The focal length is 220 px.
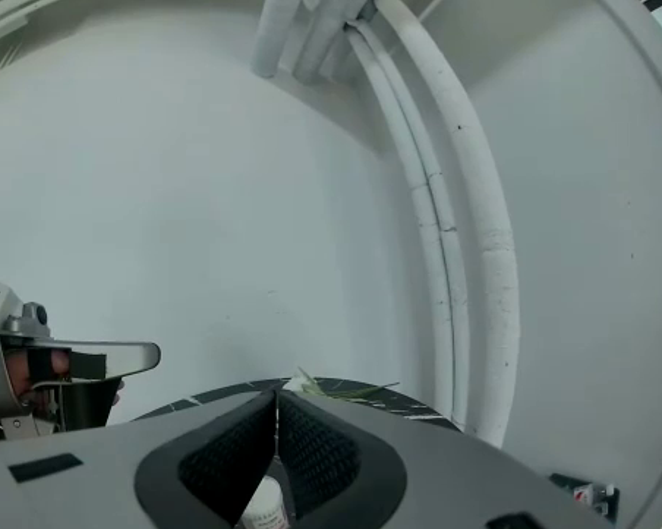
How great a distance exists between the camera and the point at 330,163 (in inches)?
34.76

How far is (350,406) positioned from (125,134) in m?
1.02

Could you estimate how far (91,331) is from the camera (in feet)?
1.34

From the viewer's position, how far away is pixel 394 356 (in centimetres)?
89.2

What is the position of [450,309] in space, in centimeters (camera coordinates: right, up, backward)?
(34.3, -12.2, -61.2)

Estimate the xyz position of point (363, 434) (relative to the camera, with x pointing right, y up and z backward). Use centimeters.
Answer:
(1.4, -5.6, -6.4)

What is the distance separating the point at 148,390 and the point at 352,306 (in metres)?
0.76

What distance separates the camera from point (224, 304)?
62.9cm

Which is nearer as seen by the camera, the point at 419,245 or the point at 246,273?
the point at 246,273

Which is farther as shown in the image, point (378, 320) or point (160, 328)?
point (378, 320)

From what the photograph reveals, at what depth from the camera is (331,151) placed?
897 mm

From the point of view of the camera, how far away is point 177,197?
60.5 cm

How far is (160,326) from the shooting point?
524 millimetres

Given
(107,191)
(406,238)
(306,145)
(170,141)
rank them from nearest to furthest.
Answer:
(107,191) < (170,141) < (306,145) < (406,238)

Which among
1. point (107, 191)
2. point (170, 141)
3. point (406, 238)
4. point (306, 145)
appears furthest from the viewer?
point (406, 238)

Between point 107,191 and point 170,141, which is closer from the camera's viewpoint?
point 107,191

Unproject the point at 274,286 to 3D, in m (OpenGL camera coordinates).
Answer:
(-0.184, -0.072, -0.710)

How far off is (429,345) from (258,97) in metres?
1.23

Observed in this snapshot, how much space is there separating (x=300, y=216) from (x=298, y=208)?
29 millimetres

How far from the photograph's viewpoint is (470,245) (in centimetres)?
55.0

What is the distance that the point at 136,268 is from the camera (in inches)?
20.27

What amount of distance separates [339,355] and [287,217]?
1.740ft

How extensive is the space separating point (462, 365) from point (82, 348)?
77.3 cm
